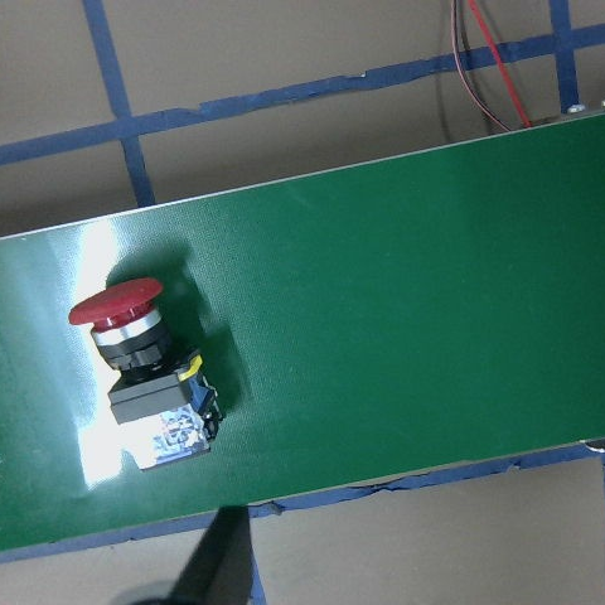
Operator here: in the gripper camera, should I jog up or down to aim at the red cap?
Up
Let me know the depth of the red cap. A rough figure will do.
243 mm
Sideways distance, fingertips to the red cap? A rough figure will do.
118 mm left
